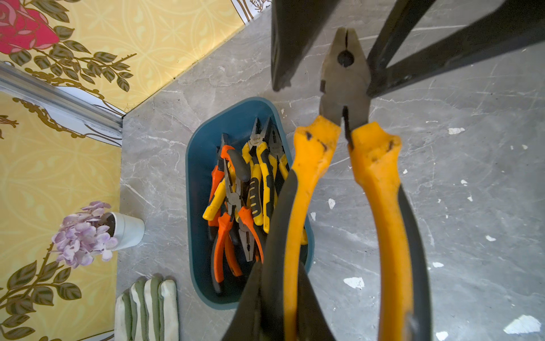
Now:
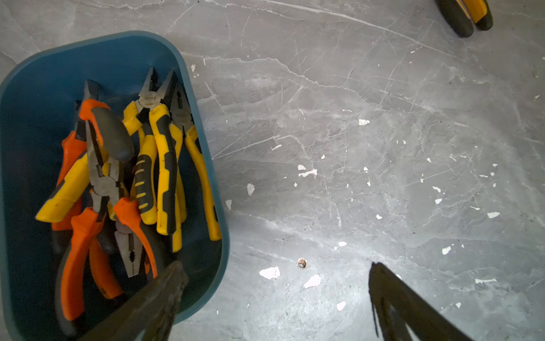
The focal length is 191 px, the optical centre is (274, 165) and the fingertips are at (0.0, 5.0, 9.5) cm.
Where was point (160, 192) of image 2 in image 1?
[264, 203]
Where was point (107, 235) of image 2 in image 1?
[234, 231]
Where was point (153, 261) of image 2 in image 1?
[261, 251]
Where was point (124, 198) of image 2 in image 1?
[243, 206]
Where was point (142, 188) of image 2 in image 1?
[253, 200]
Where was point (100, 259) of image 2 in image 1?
[230, 248]
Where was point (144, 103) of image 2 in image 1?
[253, 142]
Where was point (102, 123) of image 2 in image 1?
[234, 159]
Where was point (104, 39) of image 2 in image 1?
[231, 108]
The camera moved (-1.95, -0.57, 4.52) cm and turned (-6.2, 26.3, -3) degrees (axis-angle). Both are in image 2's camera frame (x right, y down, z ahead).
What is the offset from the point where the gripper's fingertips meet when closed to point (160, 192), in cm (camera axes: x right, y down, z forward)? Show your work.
Match in image 1: (264, 203)
Lens distortion: small, but non-square pixels can throw off triangulation
Estimated depth ~ 16.3 cm
Right of the camera = (x - centre x) * depth / focal length = (160 - 274) * 16.3 / 191 = -9.7 cm
Down from the camera = (y - centre y) * depth / focal length = (192 - 165) * 16.3 / 191 = 2.3 cm
From the fingertips = (right, down, depth) - fingertips = (-9.7, 2.3, 16.3) - (0.0, 5.0, 9.5) = (-9.7, -2.7, 6.8) cm
Between the fingers? no
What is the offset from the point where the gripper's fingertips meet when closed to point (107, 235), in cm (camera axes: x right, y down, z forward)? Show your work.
Match in image 1: (234, 231)
Lens distortion: small
With the camera's turn undone = (234, 231) rotated by (6.2, -26.3, 3) degrees = (124, 216)
Disparity in y = 216 - 235 = -19 px
Pixels from centre = 216 - 165 = 51 px
Depth = (focal length * move down - pixels from centre * move ahead) / disparity = (191 * (-0.57) - 51 * 4.52) / (-19) = (-108.87 - 230.52) / (-19) = -339.39 / (-19) = 17.9 cm
Right of the camera ~ -15.7 cm
Down from the camera ~ 6.2 cm
From the fingertips = (right, down, depth) - fingertips = (-15.7, 6.2, 17.9) - (0.0, 5.0, 9.5) = (-15.7, 1.2, 8.4) cm
Between the fingers? no
